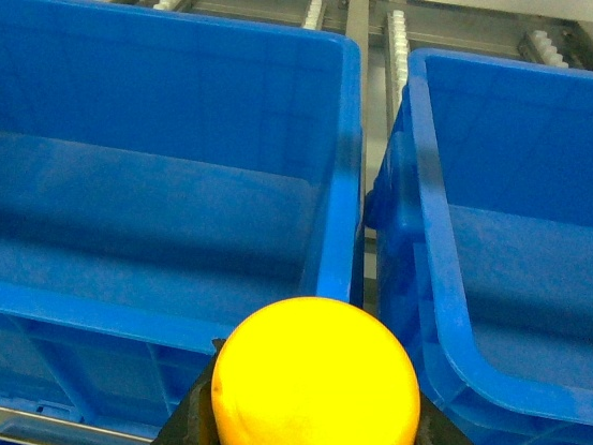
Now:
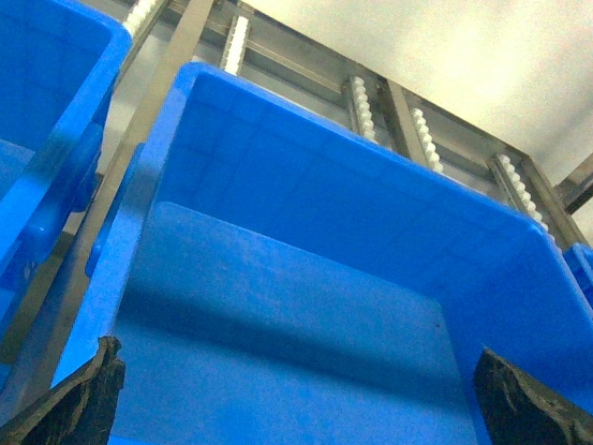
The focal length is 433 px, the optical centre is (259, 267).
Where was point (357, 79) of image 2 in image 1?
[538, 33]
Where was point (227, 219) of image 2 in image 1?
[452, 201]
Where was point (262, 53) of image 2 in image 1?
[425, 40]
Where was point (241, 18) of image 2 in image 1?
[396, 12]
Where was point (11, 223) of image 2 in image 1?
[345, 210]
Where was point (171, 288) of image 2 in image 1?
hidden
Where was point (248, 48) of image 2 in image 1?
[410, 40]
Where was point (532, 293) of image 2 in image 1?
out of view
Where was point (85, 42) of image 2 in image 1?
[316, 61]
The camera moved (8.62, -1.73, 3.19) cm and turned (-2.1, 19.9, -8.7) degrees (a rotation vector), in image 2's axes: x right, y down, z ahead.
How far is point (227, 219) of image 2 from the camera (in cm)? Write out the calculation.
Match in image 1: (452, 201)
Lens distortion: small
Corrected for the turn = (452, 201) rotated by (2.1, -19.9, 8.7) degrees = (299, 208)
Parallax in x = 299 - 227 = 72 px
Pixels from centre = 299 - 259 = 40 px
Depth = (focal length × move right - pixels from centre × move ahead) / parallax = (433 × 8.62 - 40 × 3.19) / 72 = (3732.46 - 127.6) / 72 = 3604.86 / 72 = 50.1 cm
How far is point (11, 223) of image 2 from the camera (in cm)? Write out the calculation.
Match in image 1: (345, 210)
Lens distortion: small
Corrected for the turn = (345, 210) rotated by (2.1, -19.9, 8.7) degrees = (202, 197)
Parallax in x = 202 - 11 = 191 px
Pixels from centre = 202 - 259 = -57 px
Depth = (focal length × move right - pixels from centre × move ahead) / parallax = (433 × 8.62 - (-57) × 3.19) / 191 = (3732.46 - (-181.83)) / 191 = 3914.29 / 191 = 20.5 cm
